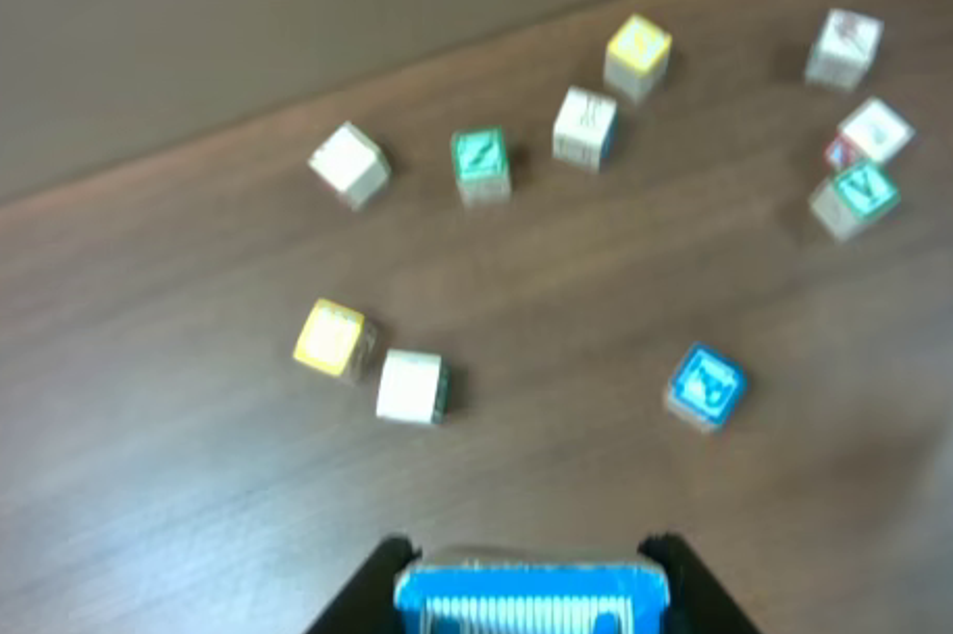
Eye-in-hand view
The yellow cube at (338, 335): how wide in millimetres? Answer: 36 millimetres
Grasp planning: width of the white cube at (348, 163) in millimetres? Answer: 40 millimetres
will need to grip the blue-bordered cube at (708, 385), how wide is it
Use millimetres. Answer: 35 millimetres
